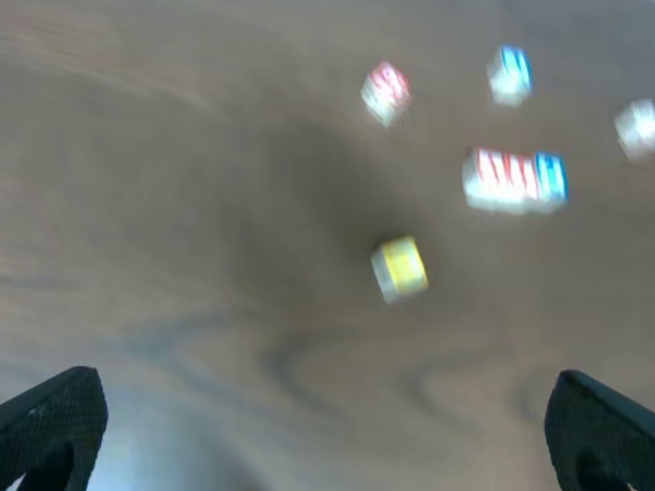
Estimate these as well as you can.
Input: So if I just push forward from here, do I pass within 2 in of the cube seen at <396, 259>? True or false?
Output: false
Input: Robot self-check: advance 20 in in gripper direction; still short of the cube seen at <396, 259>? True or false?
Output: false
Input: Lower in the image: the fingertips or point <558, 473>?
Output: point <558, 473>
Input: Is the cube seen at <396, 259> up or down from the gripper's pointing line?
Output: down
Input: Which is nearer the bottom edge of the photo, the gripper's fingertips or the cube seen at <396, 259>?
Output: the gripper's fingertips
